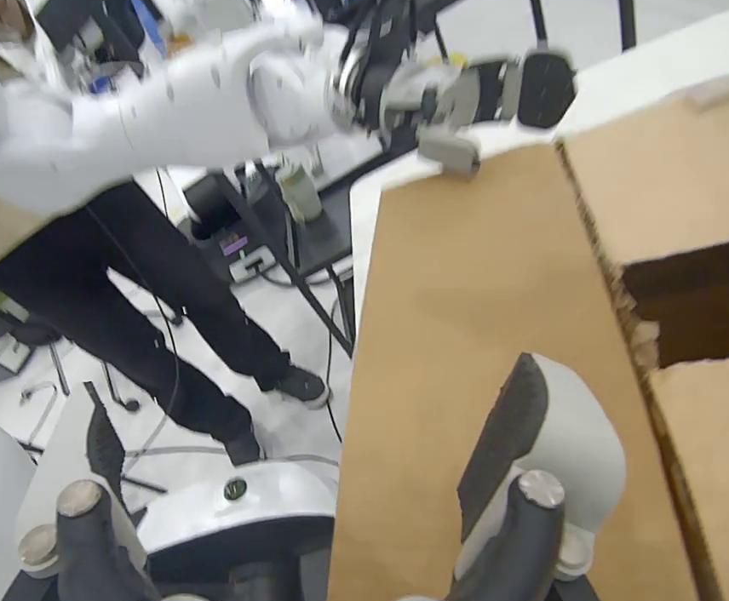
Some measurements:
I want to know how far the surface at [607, 410] is from the camera. Give it in cm.
~17.3 cm
Work out whether the surface at [461, 177] or the cardboard near [450, 275] is the more distant one.
the surface at [461, 177]
Could you figure out which of the surface at [163, 97] and the surface at [645, 502] is farther away?
the surface at [163, 97]
Camera distance of the surface at [659, 527] in cm?
~14.2 cm
Quick one: depth of the surface at [65, 235] in cm?
~66.0 cm
Tell me the distance from the camera to the surface at [436, 288]. Give it in cm.
~25.1 cm
